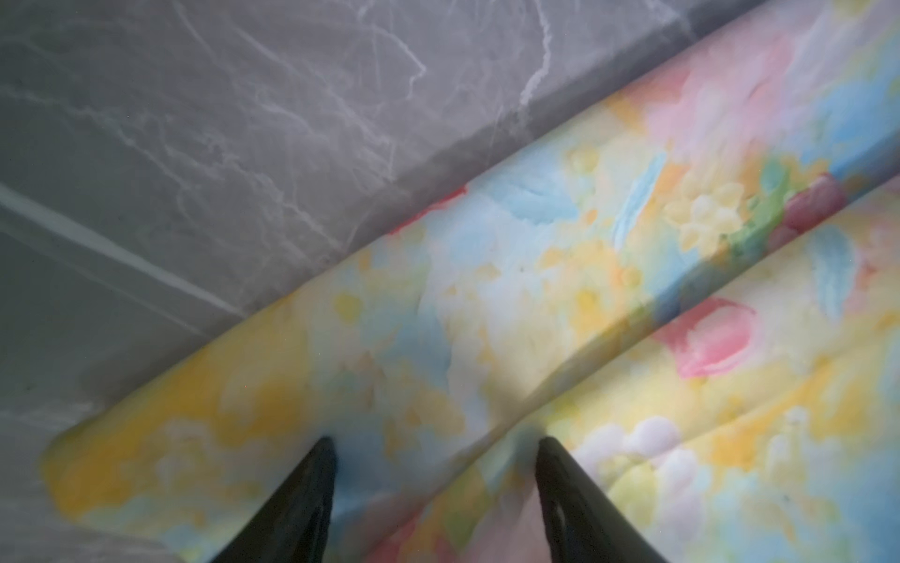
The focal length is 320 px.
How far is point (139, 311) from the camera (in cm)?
8.7
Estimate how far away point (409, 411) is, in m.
0.09
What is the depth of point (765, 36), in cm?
9.0
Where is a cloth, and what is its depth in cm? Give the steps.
Location: (485, 306)
Opposite edges: (445, 201), (563, 391)
Size in the image = sqrt((563 - 445)^2 + (391 - 201)^2) = 224 px
Actual size: about 6.6 cm
Distance from the camera = focal length * actual size / size in the image = 320 * 6.6 / 224 = 9.4 cm
